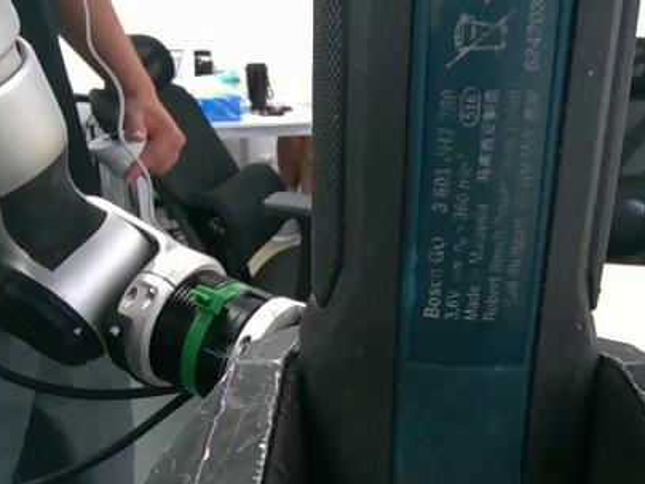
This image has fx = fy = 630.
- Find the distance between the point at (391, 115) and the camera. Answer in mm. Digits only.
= 62
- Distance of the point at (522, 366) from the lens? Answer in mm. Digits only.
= 66
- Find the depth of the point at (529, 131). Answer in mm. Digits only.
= 60
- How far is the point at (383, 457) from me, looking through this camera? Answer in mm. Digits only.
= 70
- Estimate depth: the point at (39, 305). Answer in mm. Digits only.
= 274
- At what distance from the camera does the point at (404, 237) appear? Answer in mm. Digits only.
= 63
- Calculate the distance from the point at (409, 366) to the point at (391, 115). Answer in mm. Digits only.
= 26
